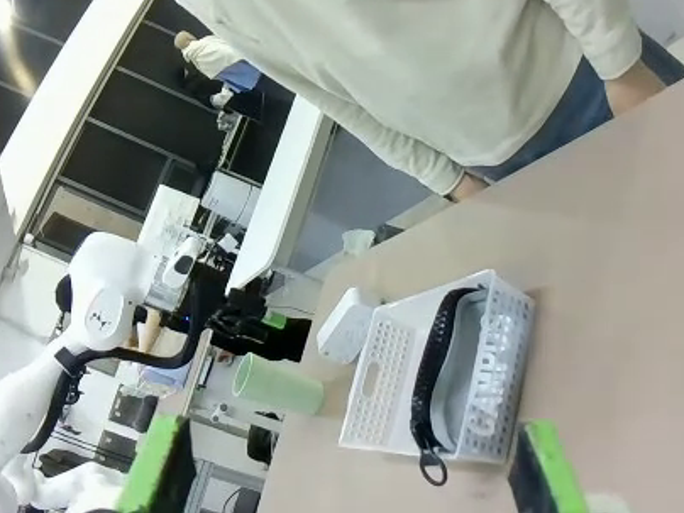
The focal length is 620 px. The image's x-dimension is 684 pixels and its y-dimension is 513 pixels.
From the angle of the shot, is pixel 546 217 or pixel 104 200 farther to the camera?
pixel 104 200

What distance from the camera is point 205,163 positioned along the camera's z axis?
491.4 centimetres

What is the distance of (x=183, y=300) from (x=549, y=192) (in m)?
0.53

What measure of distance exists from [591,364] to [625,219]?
150 mm

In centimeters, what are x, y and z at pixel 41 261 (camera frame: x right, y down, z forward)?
(-264.2, 5.1, 500.6)

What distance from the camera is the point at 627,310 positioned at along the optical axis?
1.777 feet

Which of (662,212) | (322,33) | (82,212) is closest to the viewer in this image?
(662,212)

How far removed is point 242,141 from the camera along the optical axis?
465.9 cm

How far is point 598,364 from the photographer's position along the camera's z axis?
1.825ft

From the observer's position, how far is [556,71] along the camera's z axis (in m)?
0.71

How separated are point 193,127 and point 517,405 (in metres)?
4.61

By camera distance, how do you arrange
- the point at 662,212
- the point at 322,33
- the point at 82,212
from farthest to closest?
1. the point at 82,212
2. the point at 322,33
3. the point at 662,212

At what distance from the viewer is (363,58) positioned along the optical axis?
0.73 m

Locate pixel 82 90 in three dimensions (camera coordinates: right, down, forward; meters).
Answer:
(-2.092, -1.346, 4.572)

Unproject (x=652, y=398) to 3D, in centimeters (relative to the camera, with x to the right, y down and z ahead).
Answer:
(26.6, 12.1, 47.4)

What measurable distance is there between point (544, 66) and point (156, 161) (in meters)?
4.52

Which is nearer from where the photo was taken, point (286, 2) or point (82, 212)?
point (286, 2)

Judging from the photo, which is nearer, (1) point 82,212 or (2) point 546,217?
(2) point 546,217

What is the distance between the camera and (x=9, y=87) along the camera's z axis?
171.20 inches

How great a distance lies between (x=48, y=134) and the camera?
4.55 meters

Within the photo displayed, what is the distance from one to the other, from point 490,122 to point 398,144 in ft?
0.59

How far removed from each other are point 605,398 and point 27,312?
5406 mm

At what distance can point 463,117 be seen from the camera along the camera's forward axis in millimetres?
769
